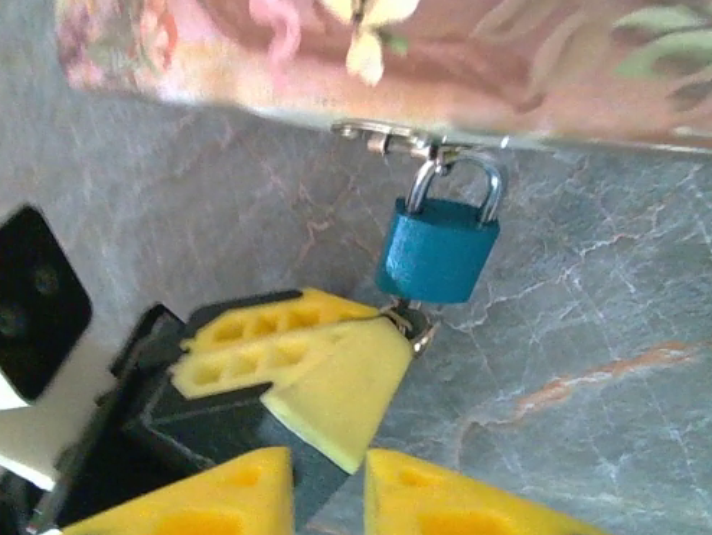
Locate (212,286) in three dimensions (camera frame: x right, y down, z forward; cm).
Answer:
(-7.2, 0.9, 27.9)

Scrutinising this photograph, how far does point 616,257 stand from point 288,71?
101 mm

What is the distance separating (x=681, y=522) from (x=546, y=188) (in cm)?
9.5

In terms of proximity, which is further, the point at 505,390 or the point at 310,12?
the point at 505,390

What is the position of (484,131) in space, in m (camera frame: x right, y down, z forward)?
(0.019, -0.020, 0.084)

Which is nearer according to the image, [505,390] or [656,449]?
[656,449]

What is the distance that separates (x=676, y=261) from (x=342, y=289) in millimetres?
115

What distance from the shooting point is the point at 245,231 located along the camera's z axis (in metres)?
0.256

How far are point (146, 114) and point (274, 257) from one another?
12.4 centimetres

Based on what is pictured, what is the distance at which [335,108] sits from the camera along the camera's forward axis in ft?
0.325

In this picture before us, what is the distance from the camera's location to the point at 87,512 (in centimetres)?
13.9

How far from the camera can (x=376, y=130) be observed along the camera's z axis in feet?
0.319

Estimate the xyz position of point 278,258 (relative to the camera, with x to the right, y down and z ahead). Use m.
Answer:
(-0.033, -0.004, 0.243)

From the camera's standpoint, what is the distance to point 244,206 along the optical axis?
0.254 metres

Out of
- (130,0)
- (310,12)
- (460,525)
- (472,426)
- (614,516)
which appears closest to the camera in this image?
(460,525)

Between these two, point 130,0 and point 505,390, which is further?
point 505,390

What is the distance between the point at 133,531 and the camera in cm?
6.3

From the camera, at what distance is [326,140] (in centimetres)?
21.6

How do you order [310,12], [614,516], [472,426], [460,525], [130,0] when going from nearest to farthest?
1. [460,525]
2. [310,12]
3. [130,0]
4. [614,516]
5. [472,426]

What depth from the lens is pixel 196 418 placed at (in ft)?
0.465

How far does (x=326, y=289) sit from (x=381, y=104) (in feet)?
0.457

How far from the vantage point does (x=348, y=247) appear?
8.48 inches

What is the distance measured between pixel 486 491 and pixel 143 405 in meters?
0.113
